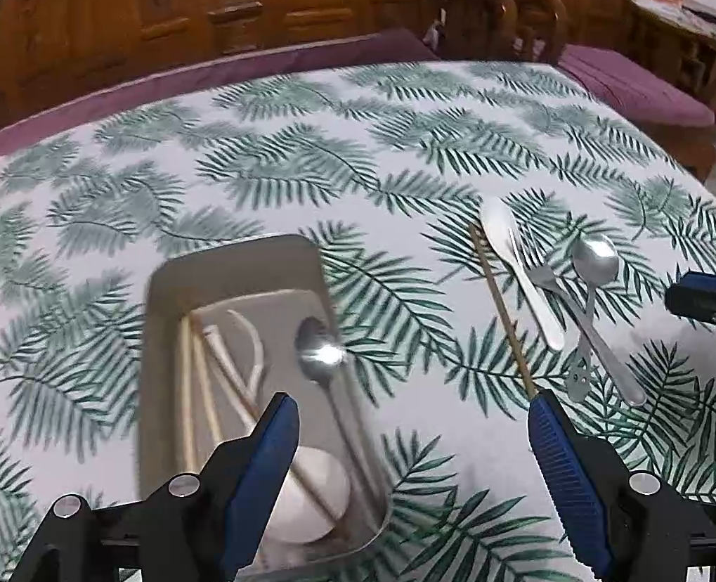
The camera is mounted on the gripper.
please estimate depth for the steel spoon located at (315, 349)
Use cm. 27.6 centimetres
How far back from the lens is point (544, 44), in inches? 30.7 inches
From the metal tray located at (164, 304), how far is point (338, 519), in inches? 7.4 inches
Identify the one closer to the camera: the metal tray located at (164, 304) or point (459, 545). point (459, 545)
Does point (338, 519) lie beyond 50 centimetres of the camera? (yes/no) no
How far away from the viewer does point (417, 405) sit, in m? 0.265 metres
